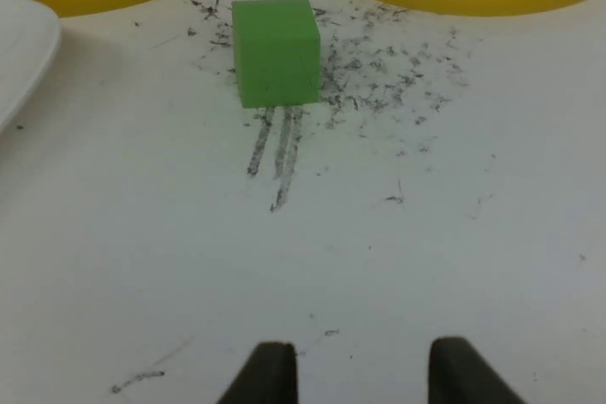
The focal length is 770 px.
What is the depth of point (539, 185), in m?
0.316
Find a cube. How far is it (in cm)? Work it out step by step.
Position in the image: (276, 36)
Opposite edges: (274, 0), (280, 105)
Size in pixels = sqrt((280 - 274)^2 + (105 - 0)^2) = 105 px
Physical size: about 4.6 cm
Distance = focal length * physical size / size in pixels = 770 * 4.6 / 105 = 33.7 cm
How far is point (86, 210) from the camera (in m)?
0.293
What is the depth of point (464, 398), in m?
0.095
